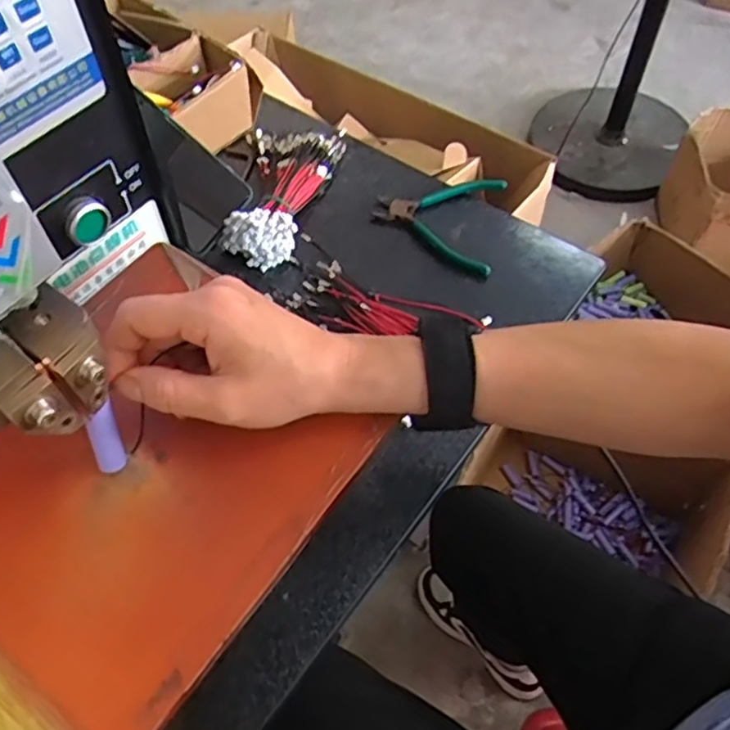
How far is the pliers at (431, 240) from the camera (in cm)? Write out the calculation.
Edge pixels: (372, 215), (506, 183)
Physical size across the line of sight ~ 12.5 cm
Apparent size = sqrt((506 - 372)**2 + (215 - 183)**2) = 138 px
Focal length ~ 640 px
Depth = focal length * physical size / apparent size = 640 * 12.5 / 138 = 58.0 cm
